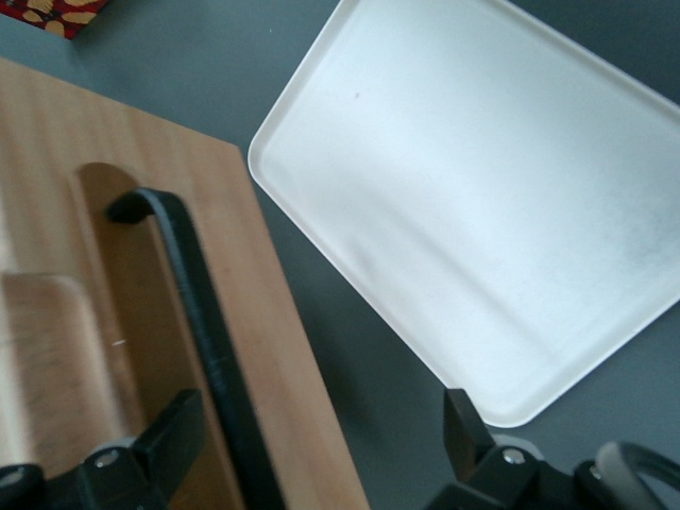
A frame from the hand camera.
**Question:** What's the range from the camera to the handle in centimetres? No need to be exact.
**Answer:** It's 14 cm away.

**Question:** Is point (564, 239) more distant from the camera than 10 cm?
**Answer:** yes

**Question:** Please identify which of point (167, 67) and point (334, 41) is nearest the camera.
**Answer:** That would be point (334, 41).

